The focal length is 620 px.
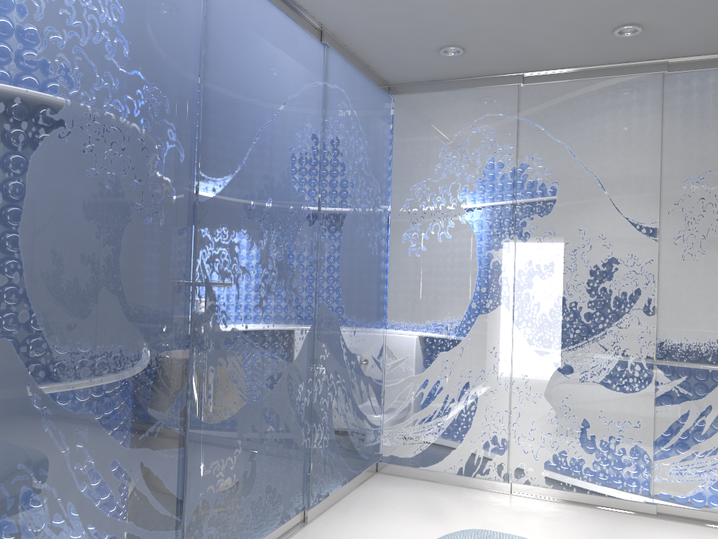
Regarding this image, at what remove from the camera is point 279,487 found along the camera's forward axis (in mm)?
3186

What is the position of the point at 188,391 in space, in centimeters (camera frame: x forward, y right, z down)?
(251, -69, 49)

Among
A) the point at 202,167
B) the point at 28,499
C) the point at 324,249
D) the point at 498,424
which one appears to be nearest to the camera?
the point at 28,499

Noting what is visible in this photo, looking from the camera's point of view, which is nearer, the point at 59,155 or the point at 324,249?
the point at 59,155

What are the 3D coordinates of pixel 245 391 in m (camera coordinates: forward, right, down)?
(2.87, -0.53, 0.56)

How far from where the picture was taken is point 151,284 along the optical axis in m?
2.32

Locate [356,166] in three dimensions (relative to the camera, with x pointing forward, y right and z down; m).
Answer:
(3.94, -0.02, -0.65)

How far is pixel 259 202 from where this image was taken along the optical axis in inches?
116

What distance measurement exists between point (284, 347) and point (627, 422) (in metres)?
2.18

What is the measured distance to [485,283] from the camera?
4.14 m

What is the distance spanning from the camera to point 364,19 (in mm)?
3333

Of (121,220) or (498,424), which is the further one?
(498,424)

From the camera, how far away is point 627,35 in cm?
339

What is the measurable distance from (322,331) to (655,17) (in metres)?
2.42

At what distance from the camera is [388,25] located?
3.40 metres

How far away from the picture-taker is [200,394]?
8.42 feet

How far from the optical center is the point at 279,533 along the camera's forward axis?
3.19 m

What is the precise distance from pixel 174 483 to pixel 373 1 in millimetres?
2423

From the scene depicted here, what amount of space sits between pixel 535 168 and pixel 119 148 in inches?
108

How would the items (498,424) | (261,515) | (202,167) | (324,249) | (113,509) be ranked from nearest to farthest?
(113,509)
(202,167)
(261,515)
(324,249)
(498,424)

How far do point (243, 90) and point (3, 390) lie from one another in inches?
63.9

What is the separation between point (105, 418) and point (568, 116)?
325cm

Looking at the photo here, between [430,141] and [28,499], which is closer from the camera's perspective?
[28,499]
